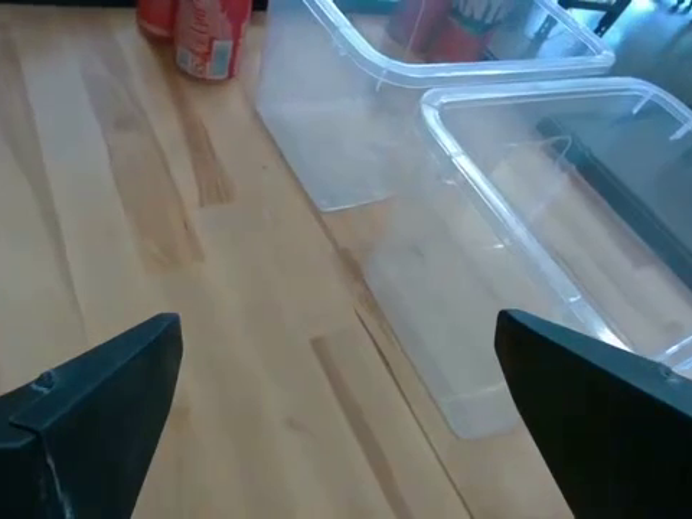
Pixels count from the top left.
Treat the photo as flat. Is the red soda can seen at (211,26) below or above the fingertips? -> above
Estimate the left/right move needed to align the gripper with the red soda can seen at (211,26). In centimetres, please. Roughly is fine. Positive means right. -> -9
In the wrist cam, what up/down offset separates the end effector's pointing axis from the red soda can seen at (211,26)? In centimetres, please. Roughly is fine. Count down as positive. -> -10
